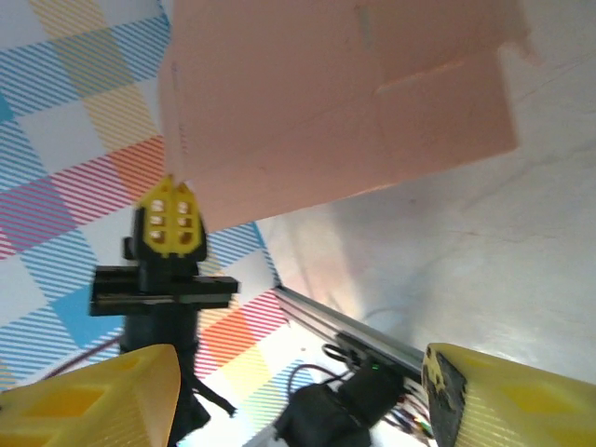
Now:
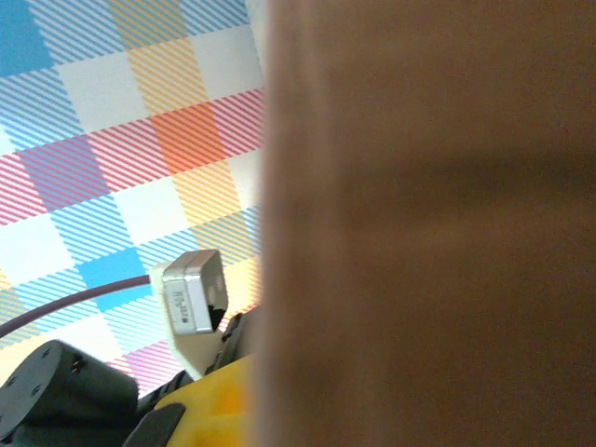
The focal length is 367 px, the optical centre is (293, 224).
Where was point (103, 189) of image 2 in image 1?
[71, 224]
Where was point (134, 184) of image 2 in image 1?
[100, 216]
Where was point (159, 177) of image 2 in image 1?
[122, 206]
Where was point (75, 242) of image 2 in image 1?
[47, 279]
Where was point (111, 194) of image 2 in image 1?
[78, 228]
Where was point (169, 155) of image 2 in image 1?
[130, 185]
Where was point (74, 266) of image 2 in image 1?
[48, 304]
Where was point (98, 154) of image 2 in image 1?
[62, 192]
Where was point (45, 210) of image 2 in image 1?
[14, 252]
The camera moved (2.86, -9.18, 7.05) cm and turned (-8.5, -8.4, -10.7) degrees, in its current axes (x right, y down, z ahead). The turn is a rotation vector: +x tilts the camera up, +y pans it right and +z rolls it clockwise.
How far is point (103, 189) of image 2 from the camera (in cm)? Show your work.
Same point in image 1: (71, 224)
Lens distortion: small
Corrected for the turn = (71, 224) rotated by (8.5, 8.4, 10.7) degrees = (144, 137)
Disparity in y = 137 − 189 = -52 px
Pixels from centre = 137 − 224 = -87 px
Depth = (focal length × move down − pixels from centre × move ahead) / disparity = (367 × (-9.18) − (-87) × 7.05) / (-52) = (-3369.06 − (-613.35)) / (-52) = -2755.71 / (-52) = 53.0 cm
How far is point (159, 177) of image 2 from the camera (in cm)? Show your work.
Same point in image 1: (122, 206)
Lens distortion: small
Corrected for the turn = (122, 206) rotated by (8.5, 8.4, 10.7) degrees = (191, 127)
Disparity in y = 127 − 177 = -50 px
Pixels from centre = 127 − 224 = -97 px
Depth = (focal length × move down − pixels from centre × move ahead) / disparity = (367 × (-9.18) − (-97) × 7.05) / (-50) = (-3369.06 − (-683.85)) / (-50) = -2685.21 / (-50) = 53.7 cm
